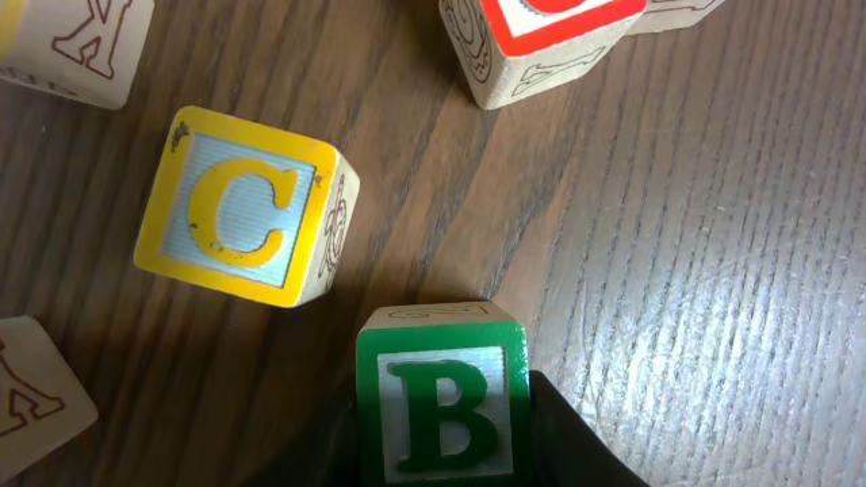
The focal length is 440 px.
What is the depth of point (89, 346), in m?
0.104
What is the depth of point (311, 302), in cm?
10.7
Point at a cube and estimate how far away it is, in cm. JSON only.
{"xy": [71, 39], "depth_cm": 8.6}
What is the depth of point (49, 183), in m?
0.105
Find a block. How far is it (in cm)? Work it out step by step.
Pixel: (251, 207)
Opposite edges: (227, 291), (272, 128)
Span in the image = sqrt((272 - 227)^2 + (291 - 128)^2) = 169 px
Physical span: about 2.9 cm
Distance = focal length * physical span / span in the image = 440 * 2.9 / 169 = 7.6 cm
